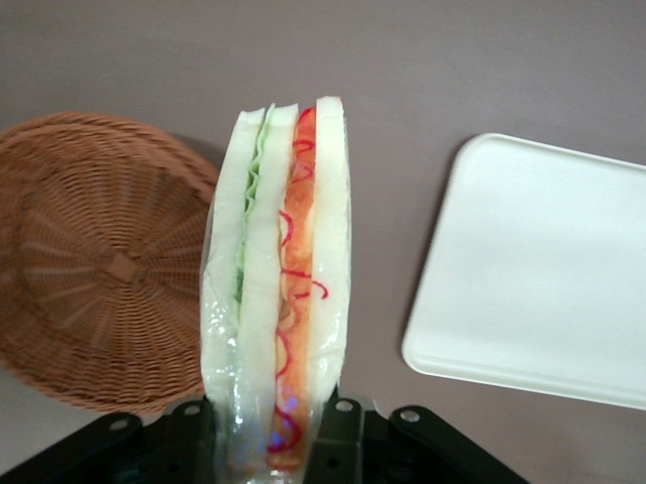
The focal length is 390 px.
Looking through the camera, the tray at (536, 268) is about 41.4 centimeters away.
Of the surface at (285, 228) and the surface at (590, 221), nearest the camera position is the surface at (285, 228).
The distance of the basket at (97, 261) from the surface at (68, 25) is about 21.5 centimeters.
